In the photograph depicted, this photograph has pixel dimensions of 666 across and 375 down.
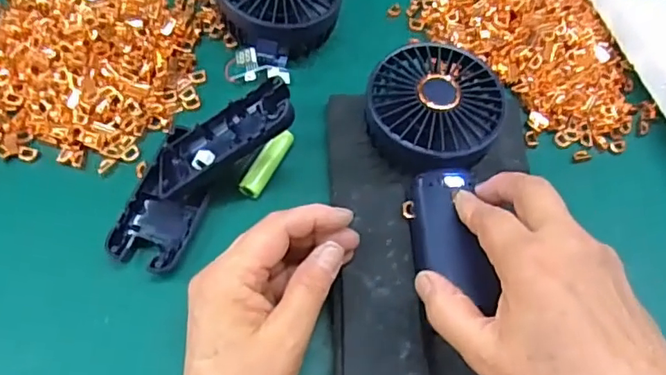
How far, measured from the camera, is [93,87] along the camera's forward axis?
0.377 metres

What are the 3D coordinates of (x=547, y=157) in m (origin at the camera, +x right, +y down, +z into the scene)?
(0.153, -0.022, 0.392)

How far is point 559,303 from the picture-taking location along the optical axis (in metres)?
0.227

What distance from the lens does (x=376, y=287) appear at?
12.26 inches

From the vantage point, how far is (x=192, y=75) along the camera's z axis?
1.318 feet

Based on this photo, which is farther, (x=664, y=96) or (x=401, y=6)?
(x=401, y=6)

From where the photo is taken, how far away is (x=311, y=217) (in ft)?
0.936

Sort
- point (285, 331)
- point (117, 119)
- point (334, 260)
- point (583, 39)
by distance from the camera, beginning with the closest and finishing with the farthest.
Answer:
point (285, 331) < point (334, 260) < point (117, 119) < point (583, 39)

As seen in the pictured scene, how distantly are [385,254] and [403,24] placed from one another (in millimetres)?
205

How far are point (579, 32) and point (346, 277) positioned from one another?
269 mm

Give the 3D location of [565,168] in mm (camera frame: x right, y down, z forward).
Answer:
(166, -14, 391)

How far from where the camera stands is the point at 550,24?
415 mm

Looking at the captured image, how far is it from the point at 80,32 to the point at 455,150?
0.859 ft

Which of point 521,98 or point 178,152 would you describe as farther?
point 521,98

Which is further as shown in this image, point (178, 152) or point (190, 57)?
point (190, 57)

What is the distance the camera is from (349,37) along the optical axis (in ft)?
1.421

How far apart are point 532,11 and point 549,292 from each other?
0.265 m

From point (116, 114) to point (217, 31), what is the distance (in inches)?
3.90

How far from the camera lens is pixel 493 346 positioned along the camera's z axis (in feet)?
0.791

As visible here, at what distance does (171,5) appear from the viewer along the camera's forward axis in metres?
0.425

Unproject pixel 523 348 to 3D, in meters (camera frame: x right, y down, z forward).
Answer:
(0.081, 0.068, 0.231)

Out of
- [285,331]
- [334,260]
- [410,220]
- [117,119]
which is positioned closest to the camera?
[285,331]

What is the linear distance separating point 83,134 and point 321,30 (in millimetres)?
174
